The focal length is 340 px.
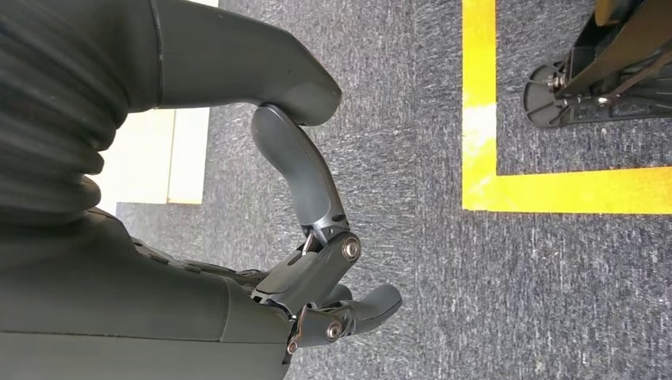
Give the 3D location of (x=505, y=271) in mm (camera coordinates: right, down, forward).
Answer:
(305, 138, 605)

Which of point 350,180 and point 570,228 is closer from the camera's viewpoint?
point 570,228

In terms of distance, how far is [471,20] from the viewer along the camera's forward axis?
67.4 cm

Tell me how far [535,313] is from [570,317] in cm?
5.0

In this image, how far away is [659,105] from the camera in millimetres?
462

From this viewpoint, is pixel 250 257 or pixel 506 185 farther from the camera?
pixel 250 257

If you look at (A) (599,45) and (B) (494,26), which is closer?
(A) (599,45)

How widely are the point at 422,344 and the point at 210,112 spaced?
122.7cm

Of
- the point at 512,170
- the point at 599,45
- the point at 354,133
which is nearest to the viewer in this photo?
the point at 599,45

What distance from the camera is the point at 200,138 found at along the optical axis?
4.780 ft

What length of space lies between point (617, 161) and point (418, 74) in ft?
1.342

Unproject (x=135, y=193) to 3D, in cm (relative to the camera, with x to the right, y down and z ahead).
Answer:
(-83.7, -0.4, 142.8)

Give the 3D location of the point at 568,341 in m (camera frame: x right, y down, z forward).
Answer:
(0.370, 0.233, 0.534)

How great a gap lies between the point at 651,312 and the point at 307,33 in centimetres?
100.5

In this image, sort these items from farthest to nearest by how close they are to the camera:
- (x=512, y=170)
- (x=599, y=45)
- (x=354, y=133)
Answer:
1. (x=354, y=133)
2. (x=512, y=170)
3. (x=599, y=45)

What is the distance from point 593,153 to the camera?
52.5 centimetres

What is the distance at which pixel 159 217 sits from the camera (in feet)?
6.002

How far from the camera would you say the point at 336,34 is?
3.088 feet

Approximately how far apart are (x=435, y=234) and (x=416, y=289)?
12.7 cm

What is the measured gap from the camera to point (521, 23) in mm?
608

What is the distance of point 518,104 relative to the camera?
0.605 meters

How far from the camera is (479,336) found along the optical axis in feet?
2.068

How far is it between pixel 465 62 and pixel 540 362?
0.560 metres
